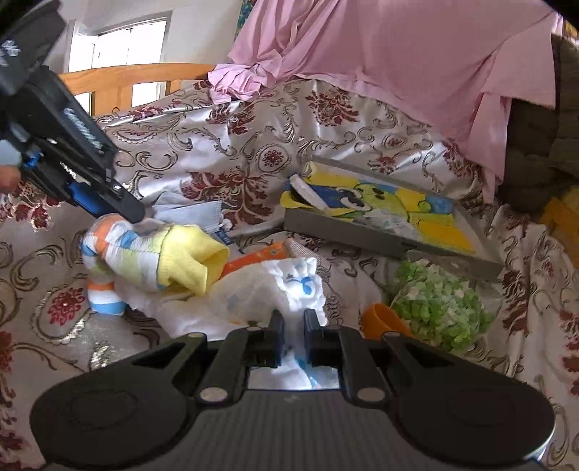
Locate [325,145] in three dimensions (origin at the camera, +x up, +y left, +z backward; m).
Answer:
(0.240, -0.073, -0.568)

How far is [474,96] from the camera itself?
66.6 centimetres

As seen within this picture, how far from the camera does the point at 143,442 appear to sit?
35 mm

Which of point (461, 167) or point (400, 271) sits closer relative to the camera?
point (400, 271)

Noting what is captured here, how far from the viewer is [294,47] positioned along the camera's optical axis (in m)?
0.819

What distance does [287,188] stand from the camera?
36.9 cm

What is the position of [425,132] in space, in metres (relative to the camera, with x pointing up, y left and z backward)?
(0.315, -0.346, -0.591)

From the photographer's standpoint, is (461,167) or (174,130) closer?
(174,130)

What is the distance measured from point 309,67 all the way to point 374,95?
1.181 ft

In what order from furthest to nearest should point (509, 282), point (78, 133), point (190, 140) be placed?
point (190, 140) → point (509, 282) → point (78, 133)

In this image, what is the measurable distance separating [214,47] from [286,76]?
1.777 feet

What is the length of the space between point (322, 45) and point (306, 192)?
0.865m

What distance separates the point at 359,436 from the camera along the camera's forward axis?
1.68 inches

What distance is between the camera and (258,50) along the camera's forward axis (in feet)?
2.928

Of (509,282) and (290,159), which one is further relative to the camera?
(290,159)

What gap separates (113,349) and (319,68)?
1.055 m

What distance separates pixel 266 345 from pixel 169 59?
5.427 ft

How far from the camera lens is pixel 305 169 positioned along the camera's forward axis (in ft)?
1.620

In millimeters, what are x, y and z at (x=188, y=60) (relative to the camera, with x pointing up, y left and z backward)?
(1018, 553, -1075)

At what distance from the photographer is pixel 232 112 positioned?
625 millimetres

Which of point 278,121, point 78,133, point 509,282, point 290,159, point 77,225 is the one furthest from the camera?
point 278,121

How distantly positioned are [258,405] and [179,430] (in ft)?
0.062

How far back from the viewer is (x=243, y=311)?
141 mm
